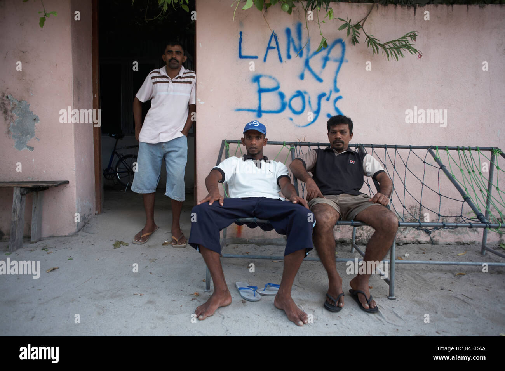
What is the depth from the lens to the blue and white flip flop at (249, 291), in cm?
248.0
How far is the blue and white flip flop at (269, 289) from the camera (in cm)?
252.0
